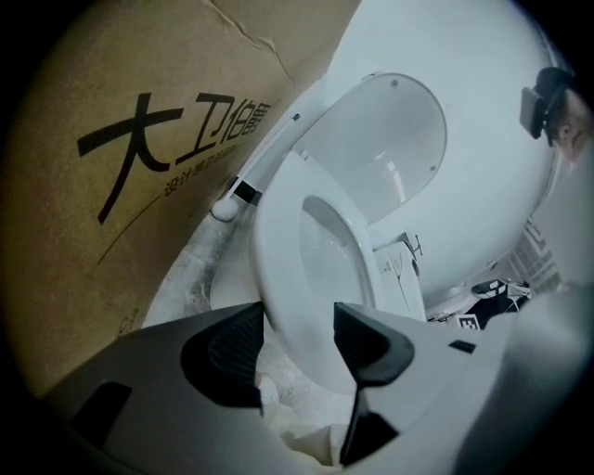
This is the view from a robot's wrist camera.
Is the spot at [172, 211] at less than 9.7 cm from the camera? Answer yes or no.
No.
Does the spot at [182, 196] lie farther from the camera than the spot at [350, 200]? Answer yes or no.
No.
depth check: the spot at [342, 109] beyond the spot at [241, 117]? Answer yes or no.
Yes.
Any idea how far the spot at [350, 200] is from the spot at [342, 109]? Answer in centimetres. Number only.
24
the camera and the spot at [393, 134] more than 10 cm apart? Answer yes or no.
Yes.
